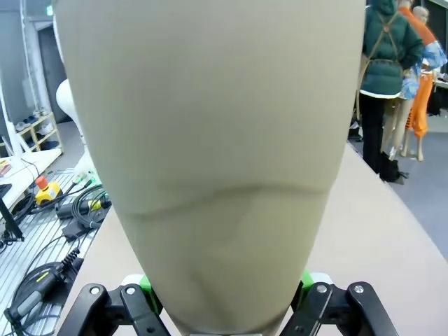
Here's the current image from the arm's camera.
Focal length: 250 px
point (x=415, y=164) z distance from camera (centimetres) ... 212
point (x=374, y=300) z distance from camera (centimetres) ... 8
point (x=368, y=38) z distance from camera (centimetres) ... 131
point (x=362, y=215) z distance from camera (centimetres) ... 42
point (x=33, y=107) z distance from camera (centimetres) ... 271
